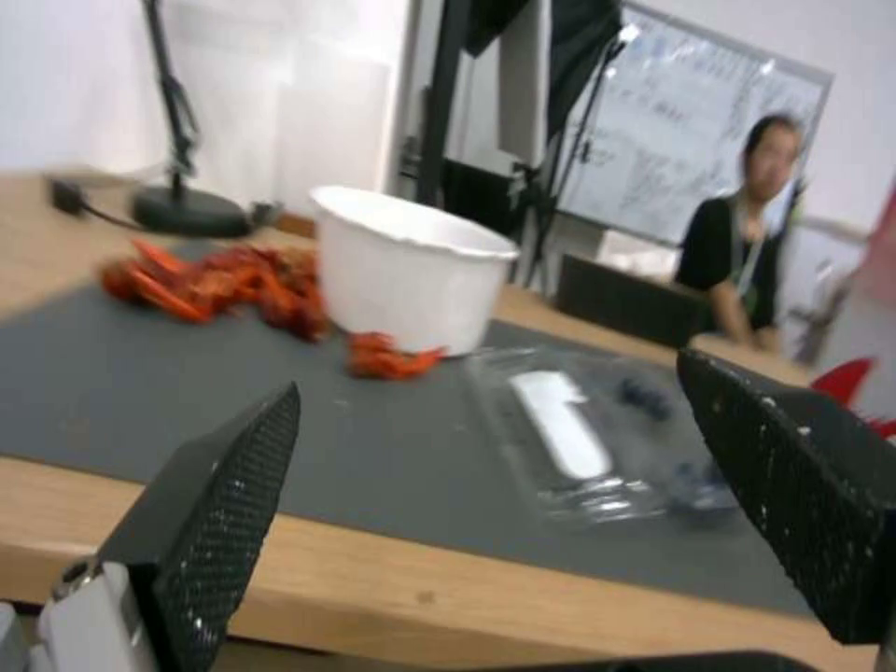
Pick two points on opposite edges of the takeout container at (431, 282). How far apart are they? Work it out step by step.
True span ≈ 18.2 cm
Edge pixels: (319, 245), (494, 304)
Apparent span = √((494 − 319)² + (304 − 245)²) = 185 px
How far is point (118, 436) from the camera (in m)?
0.255
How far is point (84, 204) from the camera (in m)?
0.540
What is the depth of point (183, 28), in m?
0.714
